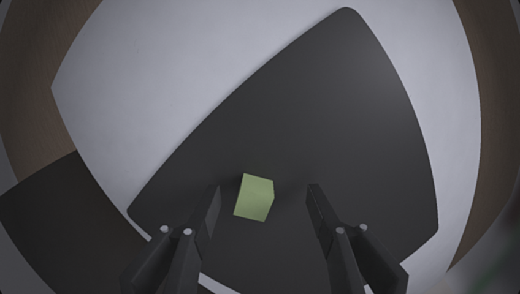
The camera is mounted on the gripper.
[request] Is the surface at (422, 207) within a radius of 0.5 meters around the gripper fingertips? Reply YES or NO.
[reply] YES
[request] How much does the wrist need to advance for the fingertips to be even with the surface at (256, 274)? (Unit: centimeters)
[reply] 1.2 centimeters ahead.
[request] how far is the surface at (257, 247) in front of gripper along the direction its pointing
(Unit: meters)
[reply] The surface at (257, 247) is 0.012 meters ahead.
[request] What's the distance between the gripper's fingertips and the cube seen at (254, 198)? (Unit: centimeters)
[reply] Distance is 1.6 centimeters.
